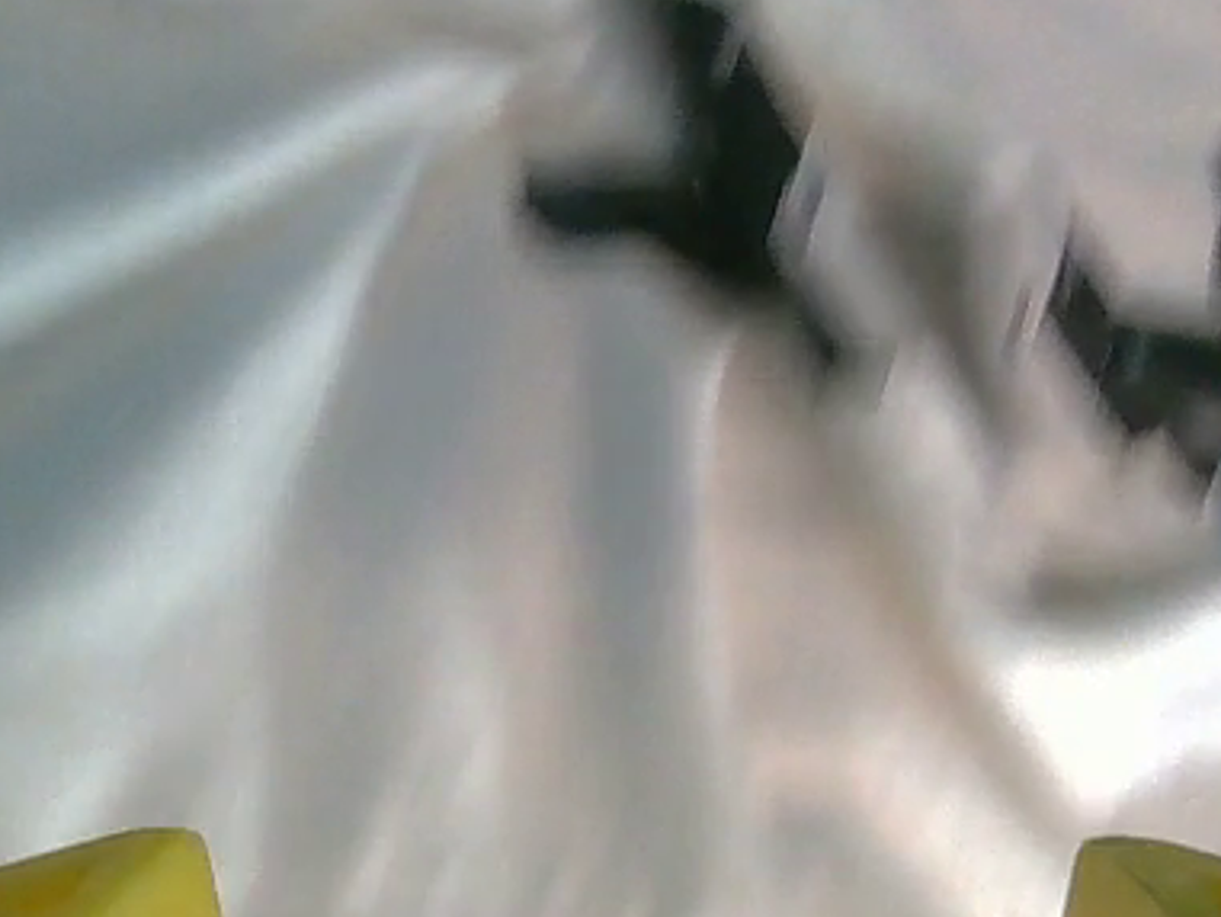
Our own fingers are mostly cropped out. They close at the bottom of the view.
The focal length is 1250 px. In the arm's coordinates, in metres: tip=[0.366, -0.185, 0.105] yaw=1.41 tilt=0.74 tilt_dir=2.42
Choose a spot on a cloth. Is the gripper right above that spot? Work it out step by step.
Cloth: at (623, 732)
Going straight down, the gripper lands at: (362, 768)
Gap right in the image ~ 0.039 m
Gap up in the image ~ 0.004 m
Image right, in the arm's axes = (cos(yaw), sin(yaw)) = (cos(1.41), sin(1.41)) = (0.160, 0.987)
Image up, in the arm's axes = (-sin(yaw), cos(yaw)) = (-0.987, 0.160)
Move = gap right * image right + gap up * image up = 0.039 * (0.160, 0.987) + 0.004 * (-0.987, 0.160) = (0.002, 0.039) m
New position = tip + move = (0.366, -0.185) + (0.002, 0.039) = (0.368, -0.146) m
Length of the move = sqrt(0.002**2 + 0.039**2) = 0.039 m
Lined up (within 0.02 m)? 0.039 >= 0.02, so no
